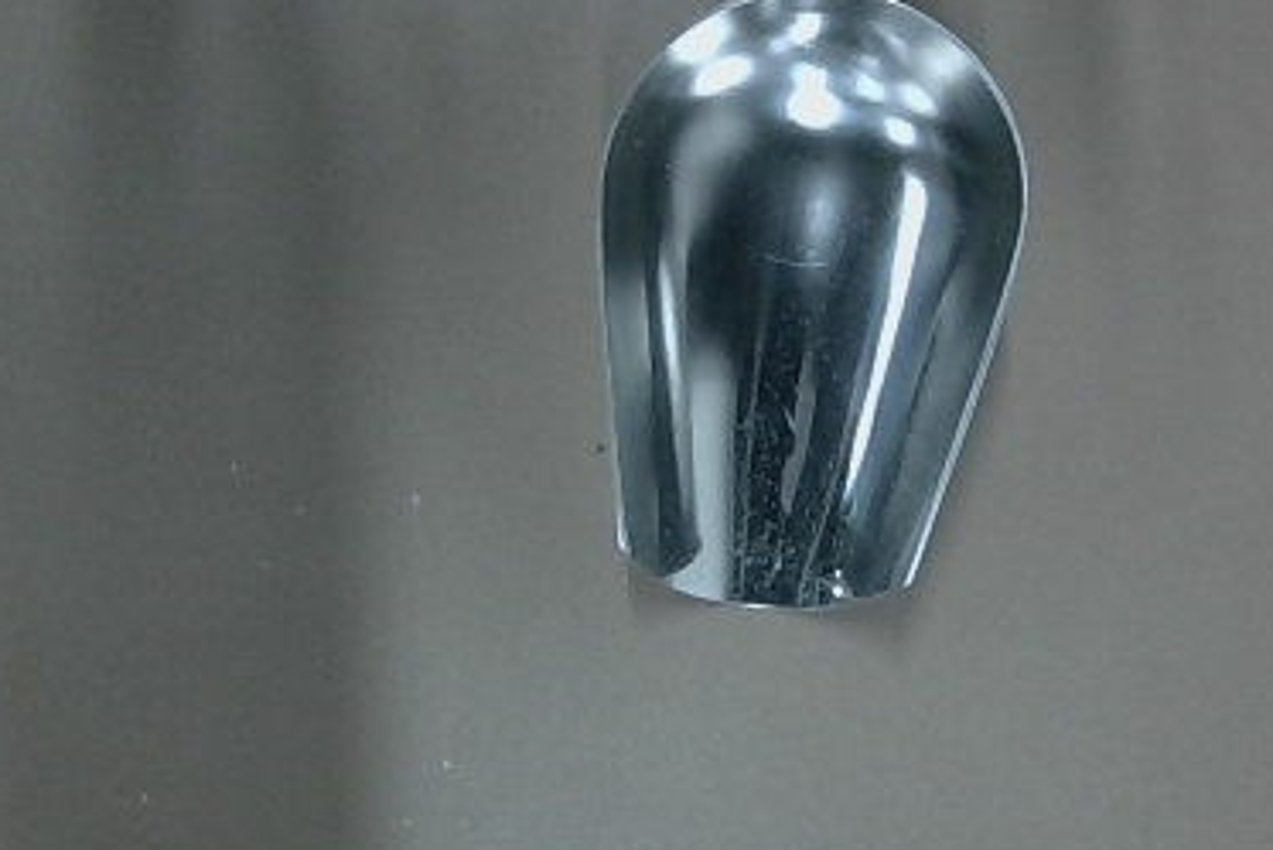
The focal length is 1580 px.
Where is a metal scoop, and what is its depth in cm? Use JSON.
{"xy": [813, 162], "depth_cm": 35.5}
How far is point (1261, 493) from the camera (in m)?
0.401
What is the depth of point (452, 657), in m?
0.380
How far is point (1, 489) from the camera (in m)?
0.372
